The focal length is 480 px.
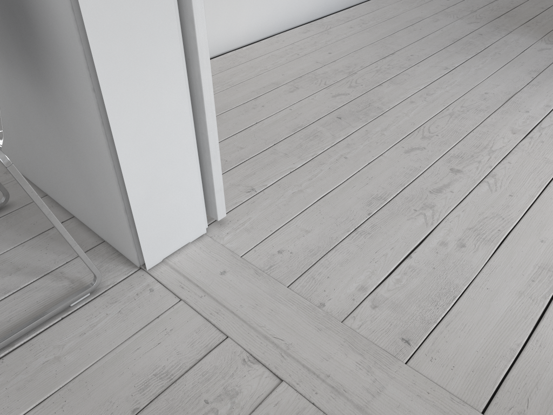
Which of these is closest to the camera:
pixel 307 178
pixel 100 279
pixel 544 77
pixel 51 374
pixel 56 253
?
pixel 51 374

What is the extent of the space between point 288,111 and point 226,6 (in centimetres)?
91

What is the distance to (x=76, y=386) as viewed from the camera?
1020 millimetres

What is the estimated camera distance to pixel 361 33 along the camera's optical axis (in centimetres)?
286

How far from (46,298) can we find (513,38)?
8.92 feet

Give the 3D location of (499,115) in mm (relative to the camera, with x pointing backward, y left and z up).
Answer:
(-1973, -920, 373)

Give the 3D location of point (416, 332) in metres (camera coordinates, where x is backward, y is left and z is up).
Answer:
(-1.12, -0.33, -0.30)

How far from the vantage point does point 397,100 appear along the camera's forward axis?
211 centimetres

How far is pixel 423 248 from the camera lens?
134 centimetres

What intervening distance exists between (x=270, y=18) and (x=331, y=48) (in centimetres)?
47

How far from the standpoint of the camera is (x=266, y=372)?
1041 mm

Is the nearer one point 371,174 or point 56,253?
point 56,253

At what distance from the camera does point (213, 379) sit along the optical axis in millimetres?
1027

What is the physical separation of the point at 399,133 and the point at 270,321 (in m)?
1.05

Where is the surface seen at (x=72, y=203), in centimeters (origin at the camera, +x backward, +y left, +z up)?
(-145, 62, 1)

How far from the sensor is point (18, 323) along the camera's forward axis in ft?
3.80

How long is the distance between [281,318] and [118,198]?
0.49 meters

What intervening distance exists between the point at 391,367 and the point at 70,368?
0.70 m

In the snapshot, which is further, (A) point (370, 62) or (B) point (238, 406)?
(A) point (370, 62)

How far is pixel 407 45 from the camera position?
2.68m

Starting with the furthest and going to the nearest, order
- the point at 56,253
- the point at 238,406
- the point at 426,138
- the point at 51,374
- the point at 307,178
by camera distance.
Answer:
the point at 426,138 → the point at 307,178 → the point at 56,253 → the point at 51,374 → the point at 238,406

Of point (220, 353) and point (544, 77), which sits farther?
point (544, 77)

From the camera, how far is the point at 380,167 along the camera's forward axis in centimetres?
168
